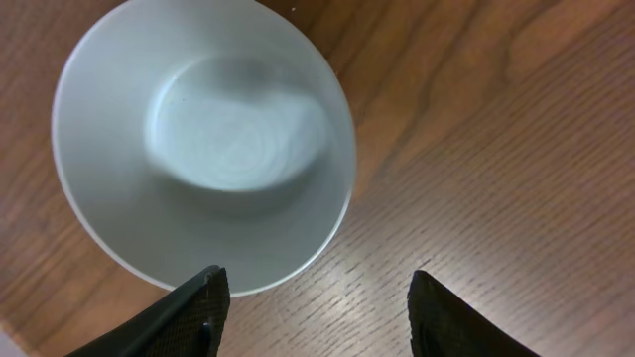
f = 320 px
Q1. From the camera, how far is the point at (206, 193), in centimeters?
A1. It's about 17.5 centimeters away.

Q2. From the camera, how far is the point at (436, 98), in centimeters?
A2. It's about 15.4 centimeters away.

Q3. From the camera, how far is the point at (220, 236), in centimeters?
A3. It's about 16.7 centimeters away.

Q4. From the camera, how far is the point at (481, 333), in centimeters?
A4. It's about 6.1 centimeters away.

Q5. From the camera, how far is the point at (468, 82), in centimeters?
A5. It's about 15.1 centimeters away.

